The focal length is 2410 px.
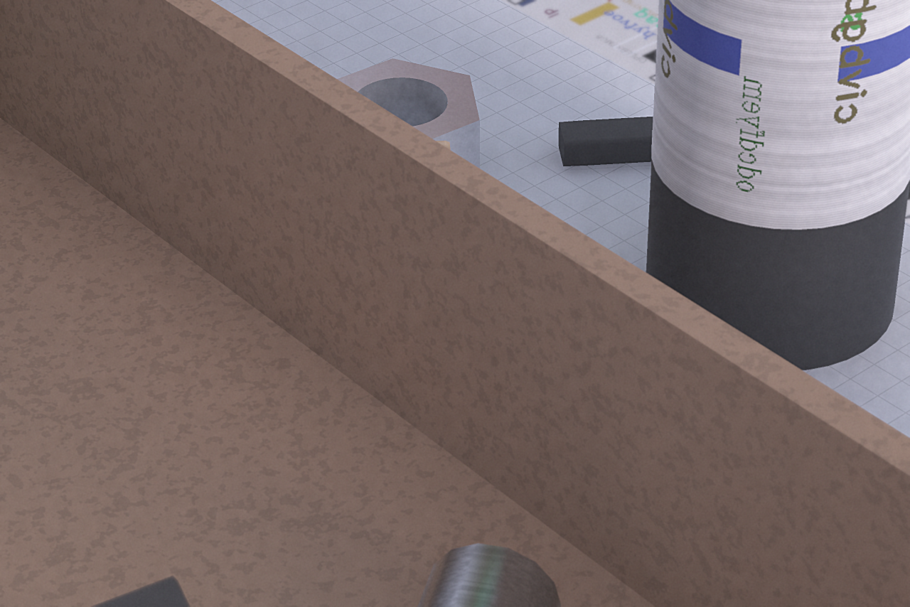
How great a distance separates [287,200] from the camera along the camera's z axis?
543 mm

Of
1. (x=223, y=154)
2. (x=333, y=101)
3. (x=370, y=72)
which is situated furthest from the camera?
(x=370, y=72)

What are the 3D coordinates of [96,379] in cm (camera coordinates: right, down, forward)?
(-8.2, 1.7, 55.4)

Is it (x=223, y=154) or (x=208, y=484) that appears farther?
(x=223, y=154)

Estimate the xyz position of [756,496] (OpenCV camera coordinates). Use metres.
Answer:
(0.056, 0.036, 0.450)

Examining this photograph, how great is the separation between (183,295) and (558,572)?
0.132 meters

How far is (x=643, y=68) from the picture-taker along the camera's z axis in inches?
83.45

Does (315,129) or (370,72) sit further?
(370,72)

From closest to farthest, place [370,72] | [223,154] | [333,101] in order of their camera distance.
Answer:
[333,101], [223,154], [370,72]

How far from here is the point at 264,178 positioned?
0.548 m

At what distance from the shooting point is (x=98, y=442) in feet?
1.758

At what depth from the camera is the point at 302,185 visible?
53.6 cm

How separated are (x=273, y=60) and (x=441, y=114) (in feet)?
0.303

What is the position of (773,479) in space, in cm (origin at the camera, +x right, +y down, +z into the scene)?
(5.9, 3.2, 44.4)

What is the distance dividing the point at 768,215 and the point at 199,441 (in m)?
0.136

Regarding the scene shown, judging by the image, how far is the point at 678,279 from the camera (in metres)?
0.559

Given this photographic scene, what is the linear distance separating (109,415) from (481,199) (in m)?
0.112

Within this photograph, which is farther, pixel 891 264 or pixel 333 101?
pixel 891 264

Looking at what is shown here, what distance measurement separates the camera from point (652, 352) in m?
0.458

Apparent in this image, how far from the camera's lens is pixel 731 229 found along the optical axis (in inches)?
21.26

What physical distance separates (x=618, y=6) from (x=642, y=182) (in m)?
1.607

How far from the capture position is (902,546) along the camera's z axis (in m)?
0.423
